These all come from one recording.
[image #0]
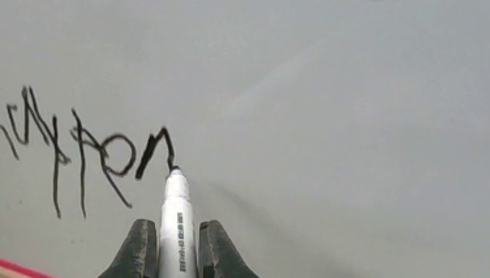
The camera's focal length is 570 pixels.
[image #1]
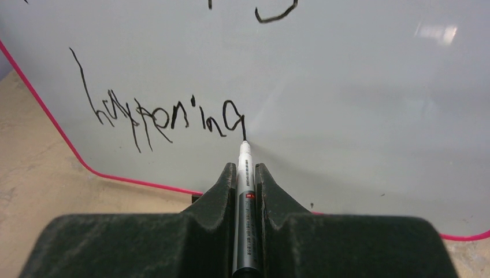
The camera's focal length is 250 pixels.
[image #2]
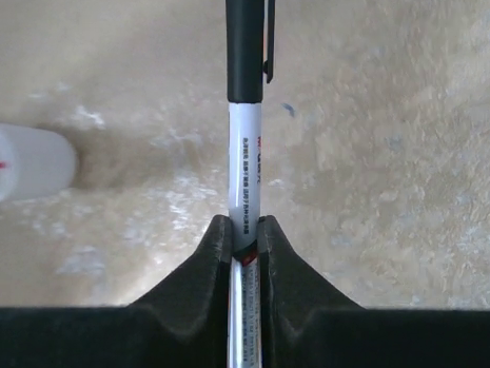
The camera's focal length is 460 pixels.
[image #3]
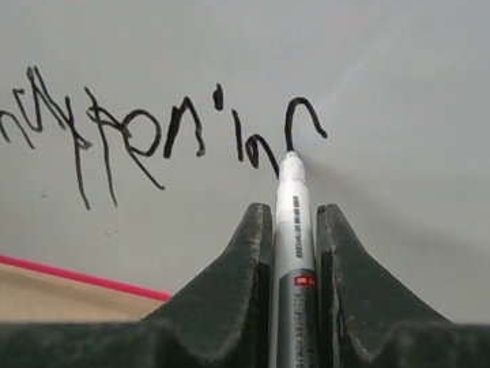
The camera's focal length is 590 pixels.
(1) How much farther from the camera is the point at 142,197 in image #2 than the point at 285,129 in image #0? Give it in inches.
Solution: 1.3 in
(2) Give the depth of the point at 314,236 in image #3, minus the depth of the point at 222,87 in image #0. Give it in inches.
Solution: -2.4 in
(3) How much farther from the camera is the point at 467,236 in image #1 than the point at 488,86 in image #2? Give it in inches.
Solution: 1.2 in
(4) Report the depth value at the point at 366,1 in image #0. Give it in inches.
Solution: 6.6 in
